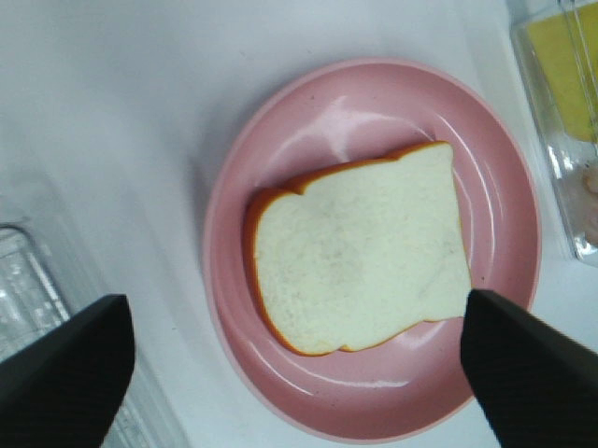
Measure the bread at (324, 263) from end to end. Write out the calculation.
Real span: about 12.8 cm
Edges: (249, 282), (460, 229)
Apparent span = sqrt((460 - 249)^2 + (282 - 229)^2) = 218 px
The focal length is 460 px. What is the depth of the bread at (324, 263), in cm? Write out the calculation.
Distance = focal length * real span / apparent span = 460 * 12.8 / 218 = 27.0 cm
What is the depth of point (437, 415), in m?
0.272
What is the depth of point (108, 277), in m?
0.234
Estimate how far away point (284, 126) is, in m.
0.249
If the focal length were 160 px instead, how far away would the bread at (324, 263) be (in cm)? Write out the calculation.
Distance = focal length * real span / apparent span = 160 * 12.8 / 218 = 9.4 cm
